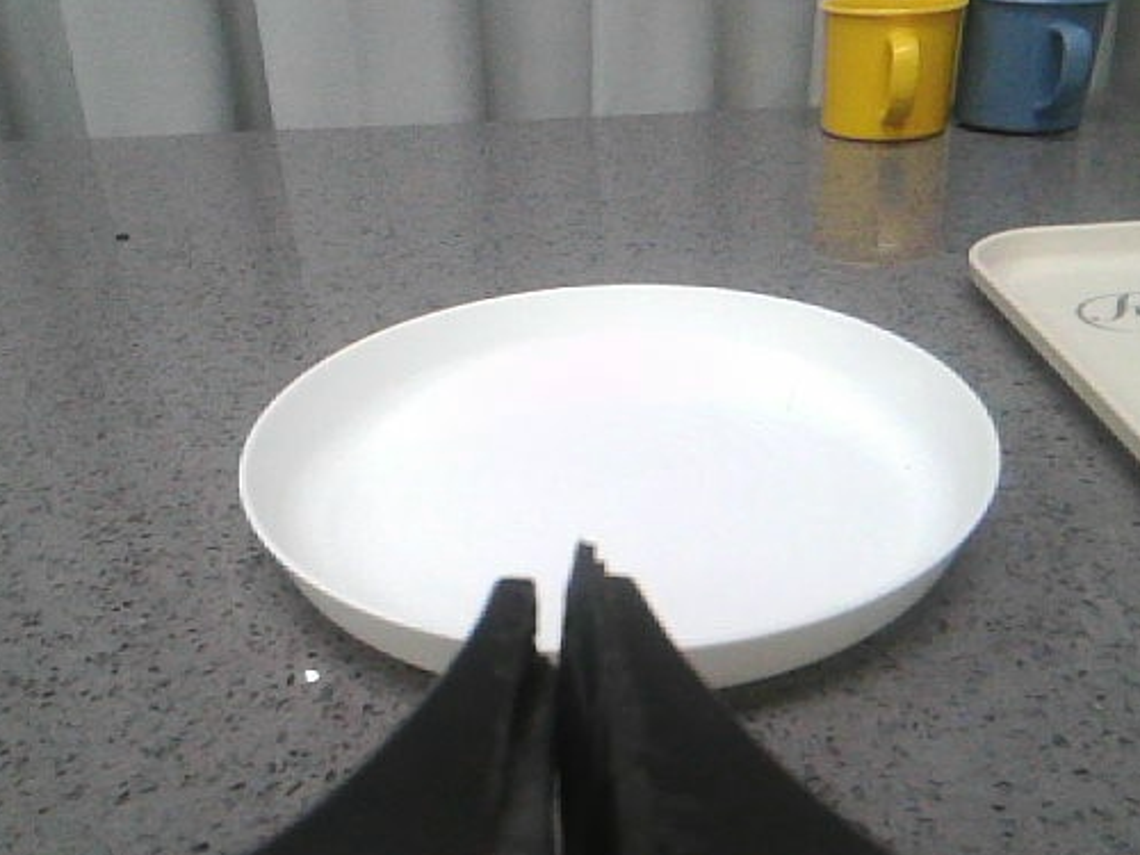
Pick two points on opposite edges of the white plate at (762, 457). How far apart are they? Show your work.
Real size ~ 17.1 cm
Edges: (243, 460), (987, 501)
Apparent size = sqrt((987 - 243)**2 + (501 - 460)**2) = 745 px
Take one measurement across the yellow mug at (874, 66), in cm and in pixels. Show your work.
Real size ~ 6.5 cm
Edges: (826, 66), (954, 66)
Apparent size = 954 - 826 = 128 px
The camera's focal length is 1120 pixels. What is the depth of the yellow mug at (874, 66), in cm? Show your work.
Depth = focal length * real size / apparent size = 1120 * 6.5 / 128 = 56.9 cm
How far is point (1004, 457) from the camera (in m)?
0.30
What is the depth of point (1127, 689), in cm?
21.4
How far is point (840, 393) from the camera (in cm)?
31.8
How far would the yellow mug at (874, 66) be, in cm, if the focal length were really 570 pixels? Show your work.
Depth = focal length * real size / apparent size = 570 * 6.5 / 128 = 28.9 cm
